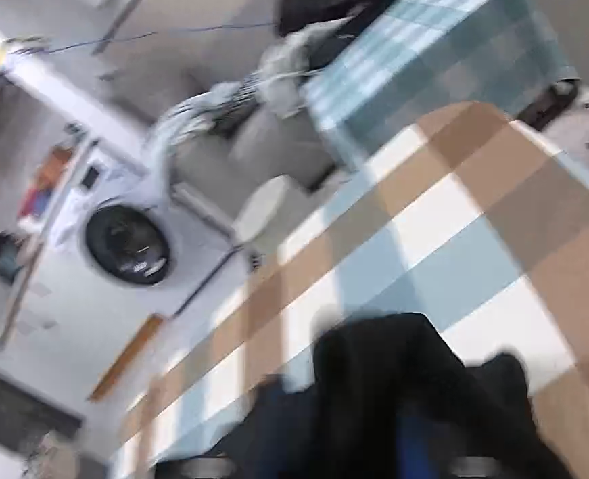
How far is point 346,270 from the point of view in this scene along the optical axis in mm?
440

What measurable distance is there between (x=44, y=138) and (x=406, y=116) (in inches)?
110.05

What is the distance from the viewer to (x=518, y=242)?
0.929ft

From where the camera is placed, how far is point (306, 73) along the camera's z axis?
5.246 feet

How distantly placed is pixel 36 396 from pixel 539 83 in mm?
3921

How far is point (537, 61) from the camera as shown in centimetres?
89.0

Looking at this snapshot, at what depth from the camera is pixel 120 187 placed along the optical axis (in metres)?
2.08

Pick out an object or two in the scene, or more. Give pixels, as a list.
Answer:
- garment (381, 356)

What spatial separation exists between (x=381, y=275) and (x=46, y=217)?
2.41 metres

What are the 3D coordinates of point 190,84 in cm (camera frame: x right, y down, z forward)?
(-64.9, -95.8, 237.7)

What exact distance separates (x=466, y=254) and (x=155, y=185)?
1.75m

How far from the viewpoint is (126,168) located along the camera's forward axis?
80.59 inches

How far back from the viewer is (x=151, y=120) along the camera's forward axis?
6.954 ft

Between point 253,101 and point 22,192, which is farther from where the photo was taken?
point 22,192

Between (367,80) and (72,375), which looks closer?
(367,80)

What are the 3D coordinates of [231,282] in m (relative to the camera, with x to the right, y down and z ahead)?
(-0.323, 0.216, 2.101)

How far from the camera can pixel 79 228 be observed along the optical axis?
2.17m

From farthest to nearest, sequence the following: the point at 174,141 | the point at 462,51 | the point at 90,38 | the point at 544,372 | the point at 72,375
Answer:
the point at 72,375 → the point at 90,38 → the point at 174,141 → the point at 462,51 → the point at 544,372
